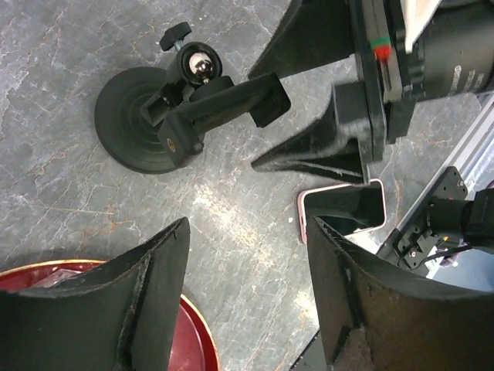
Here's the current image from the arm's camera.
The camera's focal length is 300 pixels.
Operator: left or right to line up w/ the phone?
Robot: right
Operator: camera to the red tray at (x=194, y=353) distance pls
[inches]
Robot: 13.4
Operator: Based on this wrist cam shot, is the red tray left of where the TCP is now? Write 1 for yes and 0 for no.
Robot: 1
